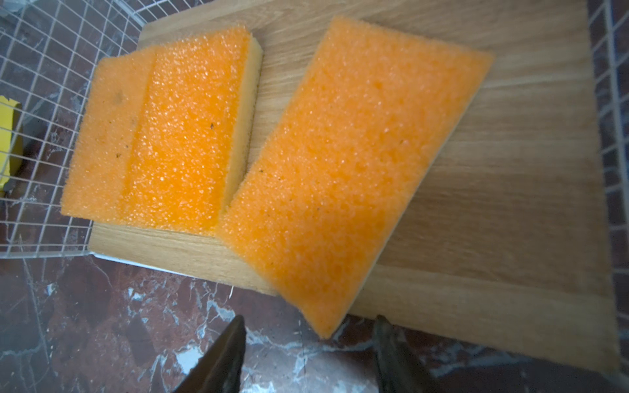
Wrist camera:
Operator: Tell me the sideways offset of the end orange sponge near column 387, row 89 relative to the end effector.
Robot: 3.7 cm right
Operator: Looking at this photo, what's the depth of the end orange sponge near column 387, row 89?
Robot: 9.7 cm
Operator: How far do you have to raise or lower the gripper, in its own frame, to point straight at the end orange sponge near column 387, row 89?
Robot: 8.4 cm up
